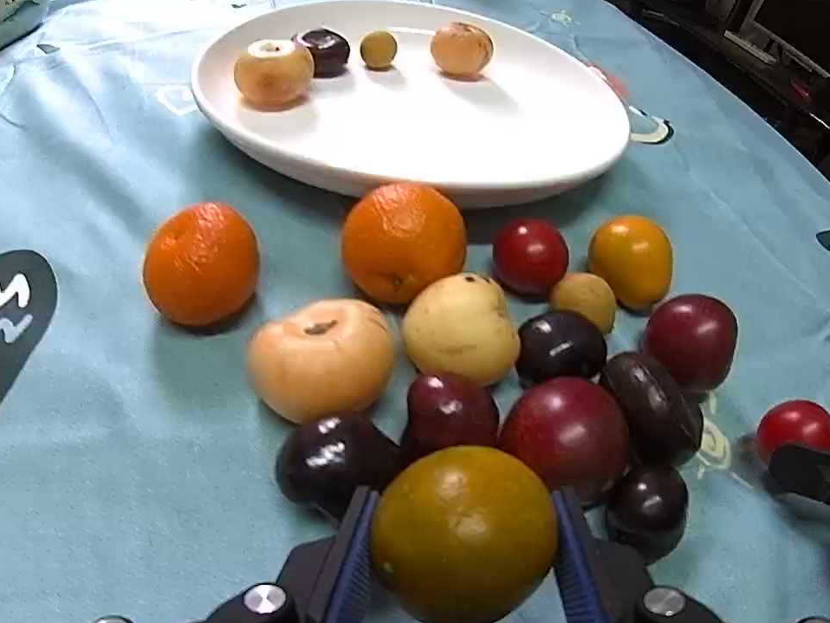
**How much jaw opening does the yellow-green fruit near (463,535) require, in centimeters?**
3.7 centimeters

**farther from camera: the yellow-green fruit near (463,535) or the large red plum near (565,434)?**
The farther one is the large red plum.

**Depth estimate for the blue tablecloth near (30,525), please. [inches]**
It's 4.7 inches away.

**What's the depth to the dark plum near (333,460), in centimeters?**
Approximately 13.3 centimeters.

